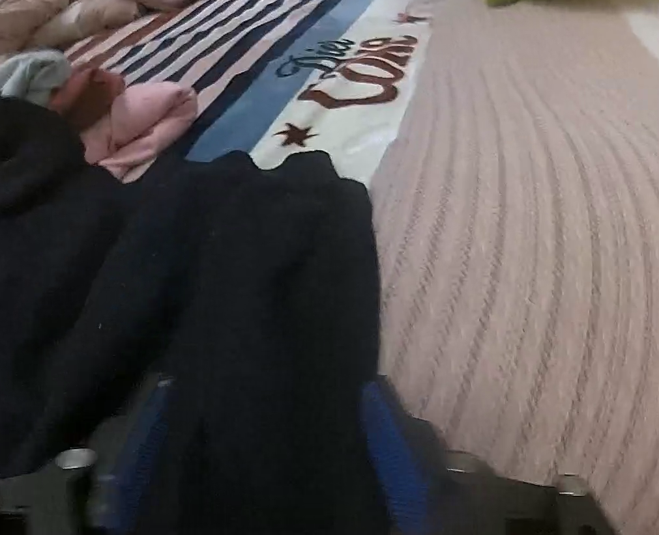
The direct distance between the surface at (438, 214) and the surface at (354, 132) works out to 0.21 metres.
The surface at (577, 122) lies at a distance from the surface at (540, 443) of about 0.18 metres.
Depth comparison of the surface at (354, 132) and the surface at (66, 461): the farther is the surface at (354, 132).
